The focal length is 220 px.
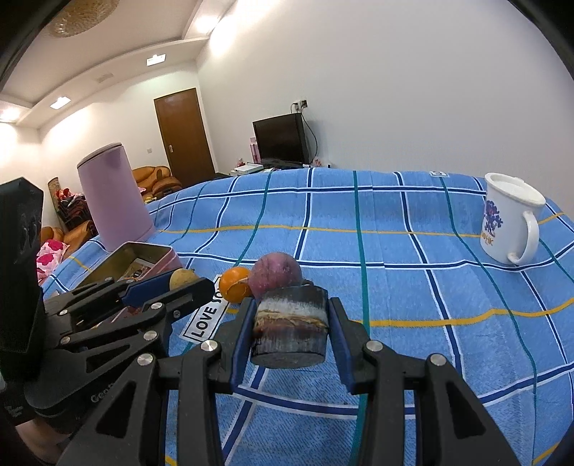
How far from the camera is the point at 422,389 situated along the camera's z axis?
57 millimetres

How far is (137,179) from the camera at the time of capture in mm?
2961

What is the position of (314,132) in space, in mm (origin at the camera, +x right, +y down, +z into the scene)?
(207, -950, 1644)

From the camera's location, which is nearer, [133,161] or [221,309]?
[221,309]

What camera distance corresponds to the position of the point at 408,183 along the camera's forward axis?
302 millimetres

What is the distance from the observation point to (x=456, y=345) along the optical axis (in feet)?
0.415

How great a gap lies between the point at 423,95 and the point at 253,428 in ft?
4.592

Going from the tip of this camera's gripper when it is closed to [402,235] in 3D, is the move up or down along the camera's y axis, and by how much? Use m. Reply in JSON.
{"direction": "up", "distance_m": 0.053}

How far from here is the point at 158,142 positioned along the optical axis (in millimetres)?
3300

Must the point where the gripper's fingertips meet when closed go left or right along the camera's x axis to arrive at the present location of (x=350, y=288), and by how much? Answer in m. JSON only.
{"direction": "right", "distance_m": 0.059}

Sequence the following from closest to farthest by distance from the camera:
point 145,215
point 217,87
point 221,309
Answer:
point 221,309 → point 145,215 → point 217,87

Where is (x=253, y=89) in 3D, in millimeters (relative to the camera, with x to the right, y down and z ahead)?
(-403, -1766, 1990)

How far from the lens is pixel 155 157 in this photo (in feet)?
11.105

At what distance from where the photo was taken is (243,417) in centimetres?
11.7

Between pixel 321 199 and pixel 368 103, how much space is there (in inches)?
48.81

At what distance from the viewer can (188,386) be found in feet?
0.175

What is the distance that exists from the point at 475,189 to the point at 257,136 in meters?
2.209

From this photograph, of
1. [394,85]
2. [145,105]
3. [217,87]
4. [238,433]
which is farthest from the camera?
[145,105]

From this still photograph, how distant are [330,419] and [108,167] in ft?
1.653

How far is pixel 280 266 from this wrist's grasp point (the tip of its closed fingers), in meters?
0.062

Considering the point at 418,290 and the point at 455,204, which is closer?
the point at 418,290

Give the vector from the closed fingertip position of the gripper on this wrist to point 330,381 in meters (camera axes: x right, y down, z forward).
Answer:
(0.029, 0.060, 0.006)

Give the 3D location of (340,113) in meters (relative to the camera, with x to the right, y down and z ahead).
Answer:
(0.366, -0.964, 1.345)

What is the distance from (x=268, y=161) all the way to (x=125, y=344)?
7.456ft

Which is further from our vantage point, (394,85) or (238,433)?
(394,85)

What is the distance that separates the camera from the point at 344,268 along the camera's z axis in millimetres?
235

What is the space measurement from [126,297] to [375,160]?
4.975ft
